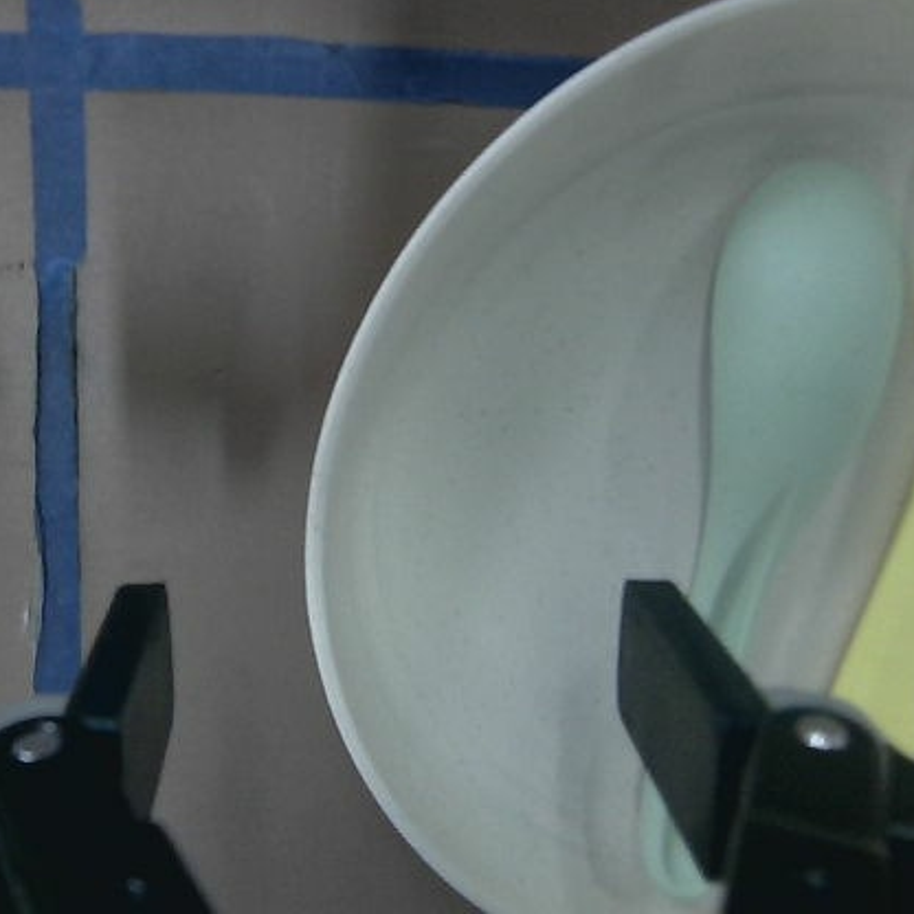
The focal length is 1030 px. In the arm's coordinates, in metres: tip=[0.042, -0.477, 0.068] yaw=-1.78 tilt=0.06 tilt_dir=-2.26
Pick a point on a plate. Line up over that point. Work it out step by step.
Plate: pixel (524, 519)
Where the gripper would land: (375, 533)
Gap right in the picture ≈ 0.031 m
Gap up in the picture ≈ 0.000 m
Picture right, in the arm's axes = (cos(yaw), sin(yaw)) = (cos(-1.78), sin(-1.78)) = (-0.208, -0.978)
Picture up, in the arm's axes = (-sin(yaw), cos(yaw)) = (0.978, -0.208)
Move = gap right × picture right + gap up × picture up = 0.031 × (-0.208, -0.978) + 0.000 × (0.978, -0.208) = (-0.006, -0.030) m
New position = tip + move = (0.042, -0.477) + (-0.006, -0.030) = (0.036, -0.507) m
Length of the move = √((-0.006)² + (-0.030)²) = 0.031 m
Lined up before moving (within 0.02 m)? 0.031 ≥ 0.02, so no
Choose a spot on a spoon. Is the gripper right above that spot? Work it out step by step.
Spoon: pixel (800, 341)
Where the gripper would land: (375, 533)
Gap right in the picture ≈ 0.076 m
Gap up in the picture ≈ 0.039 m
Picture right, in the arm's axes = (cos(yaw), sin(yaw)) = (cos(-1.78), sin(-1.78)) = (-0.208, -0.978)
Picture up, in the arm's axes = (-sin(yaw), cos(yaw)) = (0.978, -0.208)
Move = gap right × picture right + gap up × picture up = 0.076 × (-0.208, -0.978) + 0.039 × (0.978, -0.208) = (0.022, -0.082) m
New position = tip + move = (0.042, -0.477) + (0.022, -0.082) = (0.064, -0.559) m
Length of the move = √(0.022² + (-0.082)²) = 0.085 m
Lined up (within 0.02 m)? 0.085 ≥ 0.02, so no
